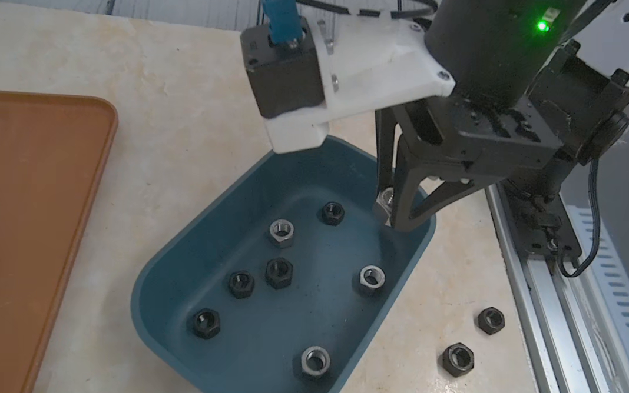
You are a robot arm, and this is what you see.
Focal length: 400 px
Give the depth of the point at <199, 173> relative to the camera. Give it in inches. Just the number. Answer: 17
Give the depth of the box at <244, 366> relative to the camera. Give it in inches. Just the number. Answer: 12
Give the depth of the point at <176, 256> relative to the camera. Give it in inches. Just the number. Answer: 12
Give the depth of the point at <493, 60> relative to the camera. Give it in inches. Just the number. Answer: 7
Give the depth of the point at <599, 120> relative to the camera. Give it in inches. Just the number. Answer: 14
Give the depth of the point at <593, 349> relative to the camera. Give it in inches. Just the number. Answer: 13
